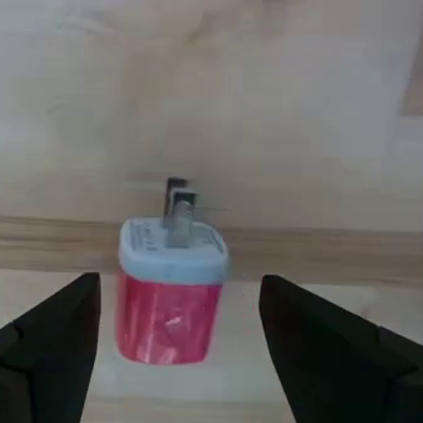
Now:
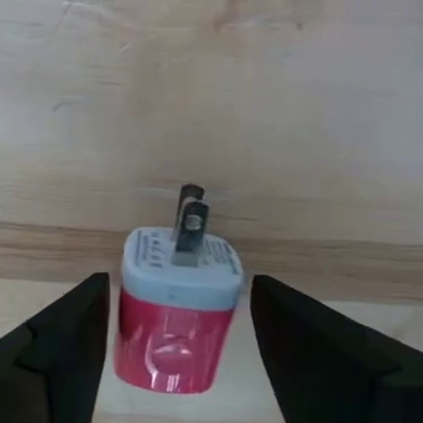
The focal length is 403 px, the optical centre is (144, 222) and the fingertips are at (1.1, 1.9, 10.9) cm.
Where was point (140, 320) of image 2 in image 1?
[138, 299]
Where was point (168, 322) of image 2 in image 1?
[164, 298]
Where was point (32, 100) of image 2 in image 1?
[29, 105]
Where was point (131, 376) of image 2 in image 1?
[131, 352]
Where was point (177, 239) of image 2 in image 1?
[168, 226]
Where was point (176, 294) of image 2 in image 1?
[170, 273]
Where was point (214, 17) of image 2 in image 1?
[191, 30]
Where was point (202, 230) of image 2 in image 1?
[191, 216]
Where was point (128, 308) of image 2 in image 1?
[127, 288]
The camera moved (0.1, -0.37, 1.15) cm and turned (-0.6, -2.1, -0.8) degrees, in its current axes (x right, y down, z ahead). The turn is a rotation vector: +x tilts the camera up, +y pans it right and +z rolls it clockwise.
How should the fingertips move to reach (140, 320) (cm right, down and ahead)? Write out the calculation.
Match in image 1: (138, 299)
Lens distortion: small
With the camera's turn undone = (138, 299) rotated by (0.6, 2.1, 0.8) degrees = (152, 295)
Disparity in y = 295 − 320 = -25 px
Pixels from centre = 295 − 222 = 73 px
Depth = (focal length × move down − pixels from centre × move ahead) / disparity = (403 × (-0.37) − 73 × 1.15) / (-25) = (-149.11 − 83.95) / (-25) = -233.06 / (-25) = 9.3 cm
Right of the camera = (x − centre x) × depth / focal length = (140 − 144) × 9.3 / 403 = -0.1 cm
Down from the camera = (y − centre y) × depth / focal length = (320 − 222) × 9.3 / 403 = 2.3 cm
From the fingertips = (right, down, depth) − fingertips = (-0.1, 2.3, 9.3) − (1.1, 1.9, 10.9) = (-1.2, 0.4, -1.6) cm
If I closed now, would that point be between the fingertips? yes
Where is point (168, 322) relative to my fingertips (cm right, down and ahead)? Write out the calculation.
Match in image 1: (164, 298)
Lens distortion: small
With the camera's turn undone = (164, 298) rotated by (0.6, 2.1, 0.8) degrees = (178, 294)
Disparity in y = 294 − 322 = -28 px
Pixels from centre = 294 − 222 = 72 px
Depth = (focal length × move down − pixels from centre × move ahead) / disparity = (403 × (-0.37) − 72 × 1.15) / (-28) = (-149.11 − 82.8) / (-28) = -231.91 / (-28) = 8.3 cm
Right of the camera = (x − centre x) × depth / focal length = (168 − 144) × 8.3 / 403 = 0.5 cm
Down from the camera = (y − centre y) × depth / focal length = (322 − 222) × 8.3 / 403 = 2.1 cm
From the fingertips = (right, down, depth) − fingertips = (0.5, 2.1, 8.3) − (1.1, 1.9, 10.9) = (-0.6, 0.2, -2.6) cm
If I closed now, would that point be between the fingertips? maybe
